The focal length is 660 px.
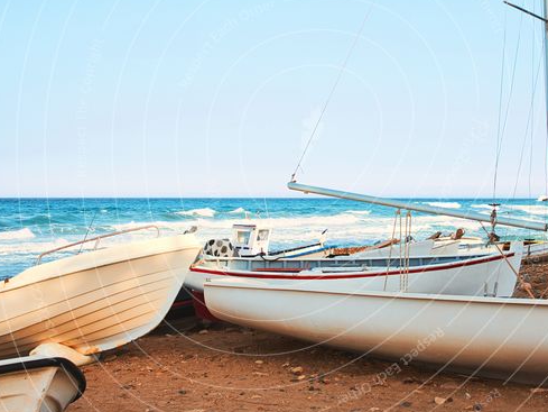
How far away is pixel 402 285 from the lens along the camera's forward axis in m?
6.57

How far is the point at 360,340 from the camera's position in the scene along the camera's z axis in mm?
5592

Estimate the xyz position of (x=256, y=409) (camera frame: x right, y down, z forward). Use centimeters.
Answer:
(-12, 144, 483)

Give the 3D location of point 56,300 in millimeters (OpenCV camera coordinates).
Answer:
(-1933, 835, 6095)

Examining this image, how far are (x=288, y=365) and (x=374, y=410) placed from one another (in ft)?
5.16

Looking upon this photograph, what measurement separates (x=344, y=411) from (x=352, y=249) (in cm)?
719

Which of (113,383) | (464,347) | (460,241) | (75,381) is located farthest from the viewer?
(460,241)

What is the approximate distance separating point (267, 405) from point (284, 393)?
1.19 ft

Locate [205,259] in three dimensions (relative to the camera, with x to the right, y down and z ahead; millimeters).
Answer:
(-1013, 798, 10039)

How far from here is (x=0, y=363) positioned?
3.46 m

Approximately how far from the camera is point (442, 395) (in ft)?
16.1

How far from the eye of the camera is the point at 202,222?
3022 cm

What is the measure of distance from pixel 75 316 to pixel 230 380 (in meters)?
1.58

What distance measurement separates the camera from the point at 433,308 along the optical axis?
195 inches

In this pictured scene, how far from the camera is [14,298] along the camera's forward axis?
19.9 ft

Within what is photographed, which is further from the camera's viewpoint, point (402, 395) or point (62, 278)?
point (62, 278)

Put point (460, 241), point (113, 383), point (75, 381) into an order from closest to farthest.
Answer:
1. point (75, 381)
2. point (113, 383)
3. point (460, 241)

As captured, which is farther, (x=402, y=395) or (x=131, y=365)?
(x=131, y=365)

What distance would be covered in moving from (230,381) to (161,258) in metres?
1.41

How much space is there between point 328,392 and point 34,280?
2.76m

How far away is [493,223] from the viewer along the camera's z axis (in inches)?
224

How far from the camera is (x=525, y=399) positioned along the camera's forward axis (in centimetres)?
467

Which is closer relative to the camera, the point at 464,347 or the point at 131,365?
the point at 464,347
